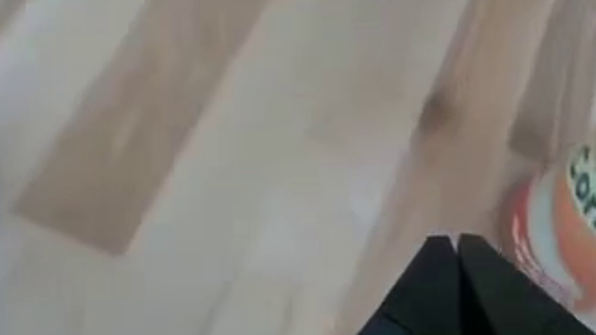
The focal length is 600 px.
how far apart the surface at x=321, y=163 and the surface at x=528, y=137 ~4.1 inches
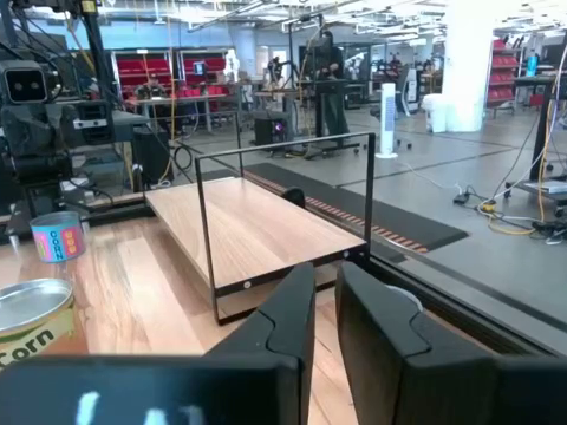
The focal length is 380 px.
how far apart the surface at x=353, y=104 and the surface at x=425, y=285 ~180.8 inches
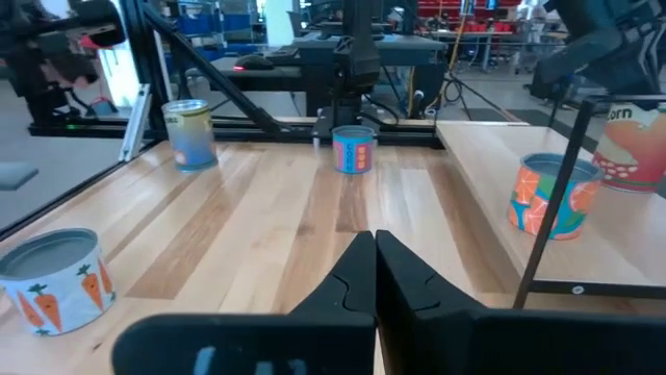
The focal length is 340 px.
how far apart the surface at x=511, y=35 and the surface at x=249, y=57 ~154.5 inches
